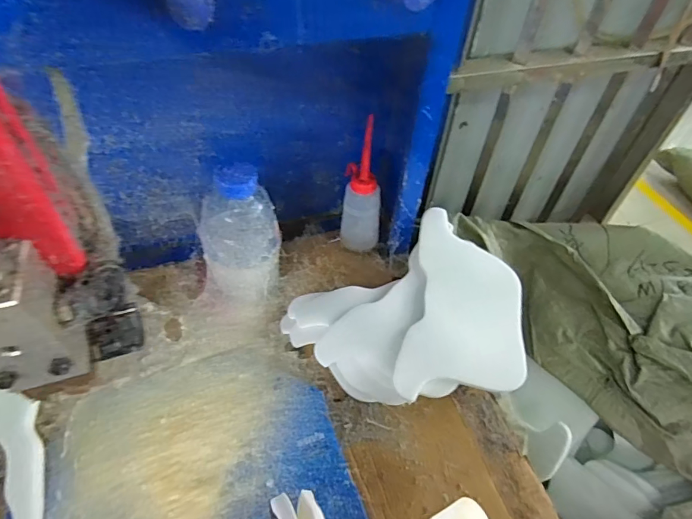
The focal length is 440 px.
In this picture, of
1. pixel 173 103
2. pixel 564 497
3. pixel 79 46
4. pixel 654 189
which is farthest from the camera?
pixel 654 189

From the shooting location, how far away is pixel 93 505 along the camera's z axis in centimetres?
39.4

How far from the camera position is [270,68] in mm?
474

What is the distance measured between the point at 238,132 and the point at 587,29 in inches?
19.71

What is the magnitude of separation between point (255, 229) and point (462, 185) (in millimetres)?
508

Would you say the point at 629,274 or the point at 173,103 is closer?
the point at 173,103

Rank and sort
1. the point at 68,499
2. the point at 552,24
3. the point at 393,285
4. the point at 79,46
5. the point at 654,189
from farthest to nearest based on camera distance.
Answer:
the point at 654,189
the point at 552,24
the point at 393,285
the point at 68,499
the point at 79,46

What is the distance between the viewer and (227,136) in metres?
0.52

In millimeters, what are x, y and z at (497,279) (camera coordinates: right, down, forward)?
(187, 25, 545)

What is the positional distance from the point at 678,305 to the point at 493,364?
15.96 inches

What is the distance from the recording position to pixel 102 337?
0.23 metres

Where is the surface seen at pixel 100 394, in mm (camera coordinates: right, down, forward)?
(-259, 142, 466)

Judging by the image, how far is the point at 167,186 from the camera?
0.55 metres

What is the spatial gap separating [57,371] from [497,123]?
2.152 ft

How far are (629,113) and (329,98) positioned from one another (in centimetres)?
58.7

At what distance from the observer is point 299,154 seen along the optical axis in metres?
0.57

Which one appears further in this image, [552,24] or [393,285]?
[552,24]

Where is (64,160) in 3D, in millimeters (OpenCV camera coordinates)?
(-134, -47, 210)

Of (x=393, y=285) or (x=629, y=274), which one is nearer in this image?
(x=393, y=285)

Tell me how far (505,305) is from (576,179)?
1.818 ft

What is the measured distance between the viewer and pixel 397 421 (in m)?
0.46

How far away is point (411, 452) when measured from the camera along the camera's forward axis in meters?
0.44

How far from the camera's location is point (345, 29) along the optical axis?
0.37 m
